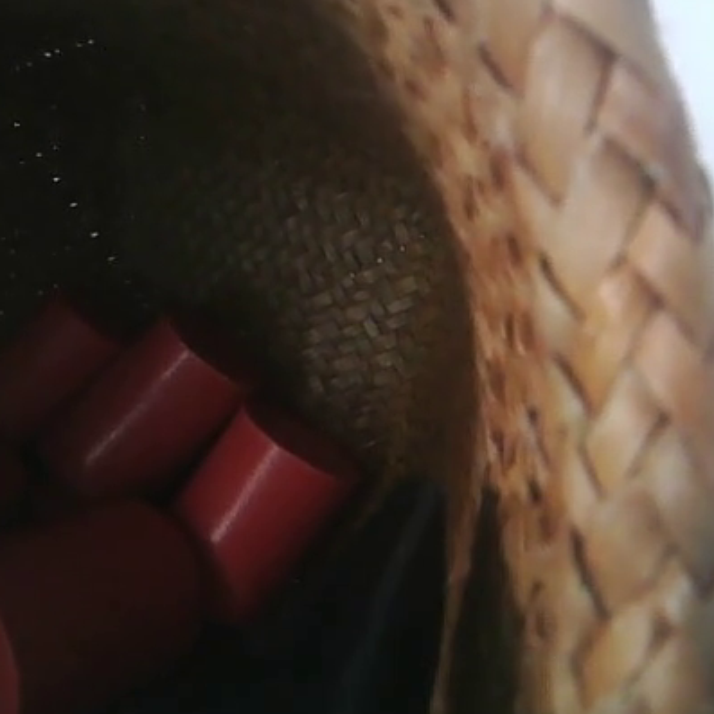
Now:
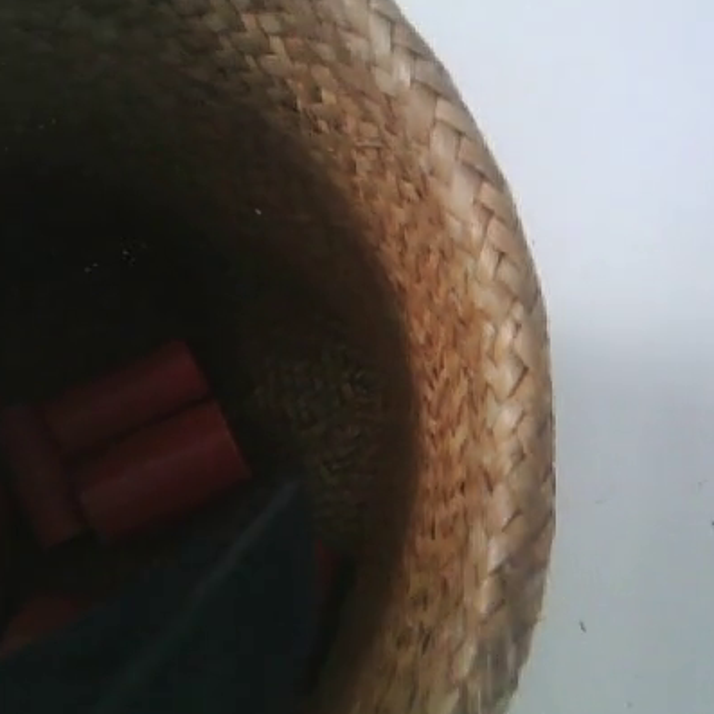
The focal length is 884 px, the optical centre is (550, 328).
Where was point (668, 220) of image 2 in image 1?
out of view
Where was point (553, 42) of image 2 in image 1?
out of view
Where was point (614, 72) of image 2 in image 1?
out of view
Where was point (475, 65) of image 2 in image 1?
out of view
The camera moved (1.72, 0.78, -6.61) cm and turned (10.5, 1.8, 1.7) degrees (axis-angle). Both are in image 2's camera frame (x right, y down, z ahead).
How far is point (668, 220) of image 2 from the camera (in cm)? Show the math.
In image 1: out of view, so can't triangulate
Estimated depth ≈ 44.8 cm
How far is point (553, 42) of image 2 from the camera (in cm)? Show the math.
In image 1: out of view, so can't triangulate
Estimated depth ≈ 46.5 cm
